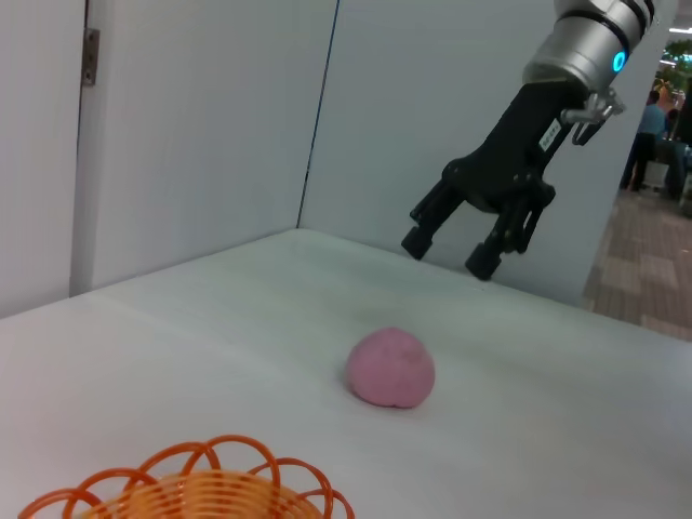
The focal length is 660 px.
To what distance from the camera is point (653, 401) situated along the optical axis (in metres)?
0.601

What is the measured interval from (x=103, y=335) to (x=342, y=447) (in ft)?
0.724

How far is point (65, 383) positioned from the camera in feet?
1.490

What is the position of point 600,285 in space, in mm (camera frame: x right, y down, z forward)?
(1120, 99, 2842)

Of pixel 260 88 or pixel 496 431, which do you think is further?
pixel 260 88

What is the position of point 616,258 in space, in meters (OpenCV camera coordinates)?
(1.421, -0.020, 3.399)

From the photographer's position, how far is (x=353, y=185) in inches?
36.98

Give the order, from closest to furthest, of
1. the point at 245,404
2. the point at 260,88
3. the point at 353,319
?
the point at 245,404, the point at 353,319, the point at 260,88

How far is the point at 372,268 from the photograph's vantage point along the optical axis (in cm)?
84.5

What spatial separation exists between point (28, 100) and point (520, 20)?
582 mm

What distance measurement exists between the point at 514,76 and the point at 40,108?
0.564 m

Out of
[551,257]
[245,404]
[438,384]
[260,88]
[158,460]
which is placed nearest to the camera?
[158,460]

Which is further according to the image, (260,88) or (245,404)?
(260,88)

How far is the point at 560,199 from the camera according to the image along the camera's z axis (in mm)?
849

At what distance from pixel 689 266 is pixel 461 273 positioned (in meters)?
3.121

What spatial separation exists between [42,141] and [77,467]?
0.880 feet

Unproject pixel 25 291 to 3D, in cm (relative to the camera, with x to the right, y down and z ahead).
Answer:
(-25.7, 2.3, 54.6)

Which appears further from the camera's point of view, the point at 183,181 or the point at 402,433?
the point at 183,181

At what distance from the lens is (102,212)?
595 mm

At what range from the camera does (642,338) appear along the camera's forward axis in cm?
76.5

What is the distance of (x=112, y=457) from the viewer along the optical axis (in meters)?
0.386

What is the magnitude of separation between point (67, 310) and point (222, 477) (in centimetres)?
29.9

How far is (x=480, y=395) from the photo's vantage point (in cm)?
55.1
